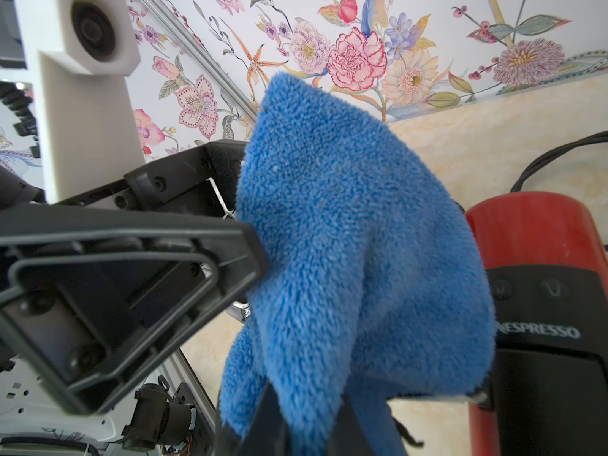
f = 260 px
Operator: Please tell me whether the spot at (339, 363) or the spot at (501, 324) is farther from the camera.
Robot: The spot at (501, 324)
Operator: Say which is more distant from the camera: the spot at (556, 32) or the spot at (7, 263).
Robot: The spot at (556, 32)
Operator: How far does the camera sit from the spot at (141, 81)?
Robot: 27.2 in
Operator: Compared to the spot at (31, 344), how much farther from the lens is the spot at (62, 60)?
Robot: 1.1 in
